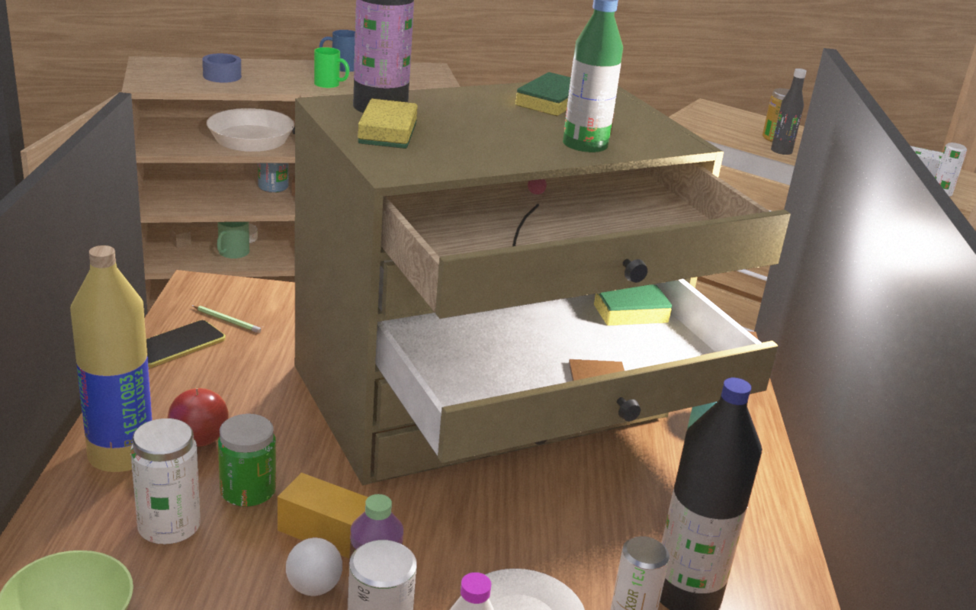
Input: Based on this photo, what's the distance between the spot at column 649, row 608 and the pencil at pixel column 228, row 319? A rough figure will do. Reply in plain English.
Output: The distance of the spot at column 649, row 608 from the pencil at pixel column 228, row 319 is about 0.9 m.
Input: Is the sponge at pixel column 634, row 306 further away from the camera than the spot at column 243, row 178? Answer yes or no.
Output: no
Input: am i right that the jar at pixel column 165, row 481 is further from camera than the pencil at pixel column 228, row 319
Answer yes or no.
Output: no
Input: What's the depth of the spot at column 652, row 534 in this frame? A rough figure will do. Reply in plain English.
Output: From the look of it, the spot at column 652, row 534 is 1.5 m from the camera.
